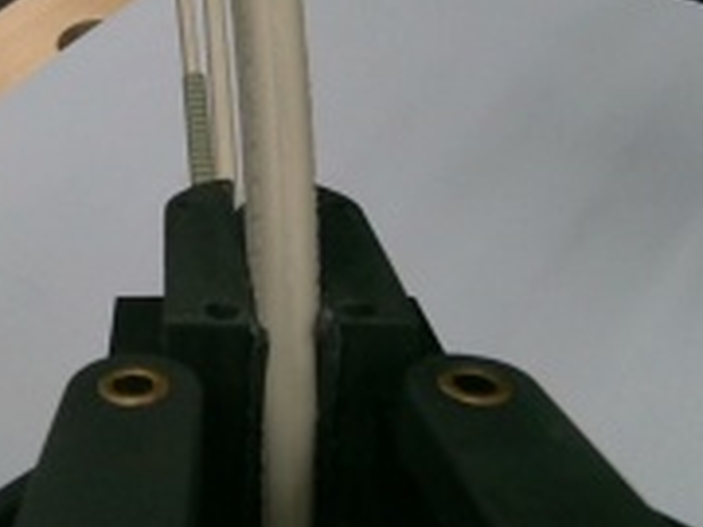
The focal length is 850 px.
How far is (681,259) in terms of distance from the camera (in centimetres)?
46.7

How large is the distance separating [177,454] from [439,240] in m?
0.40

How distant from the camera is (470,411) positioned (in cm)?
7.2

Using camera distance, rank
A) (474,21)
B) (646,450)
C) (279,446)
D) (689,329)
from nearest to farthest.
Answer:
(279,446) < (646,450) < (689,329) < (474,21)

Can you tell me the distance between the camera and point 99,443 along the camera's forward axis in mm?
63

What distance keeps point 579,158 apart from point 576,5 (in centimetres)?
14.3

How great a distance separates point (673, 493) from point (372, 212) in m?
0.19

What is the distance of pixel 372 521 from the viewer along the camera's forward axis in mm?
84

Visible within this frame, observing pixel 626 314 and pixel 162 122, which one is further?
pixel 162 122

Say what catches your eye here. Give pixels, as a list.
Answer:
- hanger [287, 220]

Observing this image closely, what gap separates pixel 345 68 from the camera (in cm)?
54.0

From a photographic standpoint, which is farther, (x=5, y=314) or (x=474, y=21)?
(x=474, y=21)

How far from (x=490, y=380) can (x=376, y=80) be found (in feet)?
1.56

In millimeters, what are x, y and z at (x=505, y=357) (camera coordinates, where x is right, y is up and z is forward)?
(68, -43, 422)

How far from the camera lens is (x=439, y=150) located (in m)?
0.50

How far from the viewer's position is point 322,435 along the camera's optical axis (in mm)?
81

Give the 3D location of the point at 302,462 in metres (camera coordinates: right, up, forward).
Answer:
(-0.005, -0.018, 0.080)

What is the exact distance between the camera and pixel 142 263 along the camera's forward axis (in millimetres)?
434
